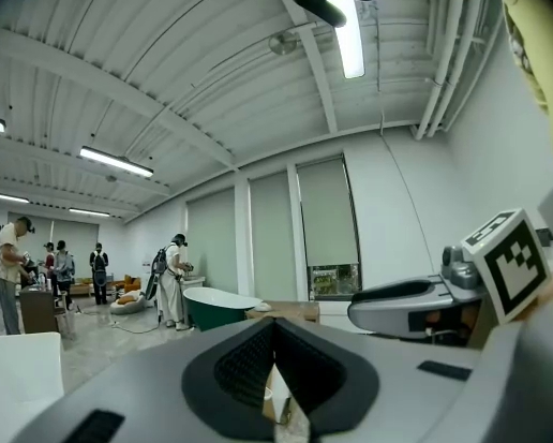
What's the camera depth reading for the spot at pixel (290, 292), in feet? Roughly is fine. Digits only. 7
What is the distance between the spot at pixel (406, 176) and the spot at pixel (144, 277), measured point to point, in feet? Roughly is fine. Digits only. 17
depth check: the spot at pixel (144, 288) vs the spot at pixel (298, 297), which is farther spot at pixel (144, 288)
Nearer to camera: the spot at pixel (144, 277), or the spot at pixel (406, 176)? spot at pixel (406, 176)
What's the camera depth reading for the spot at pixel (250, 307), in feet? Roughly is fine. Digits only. 6
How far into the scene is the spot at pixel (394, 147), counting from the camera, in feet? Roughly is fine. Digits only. 6
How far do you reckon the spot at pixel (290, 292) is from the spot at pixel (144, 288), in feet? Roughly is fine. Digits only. 11
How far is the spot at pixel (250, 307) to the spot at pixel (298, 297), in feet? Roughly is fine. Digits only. 2
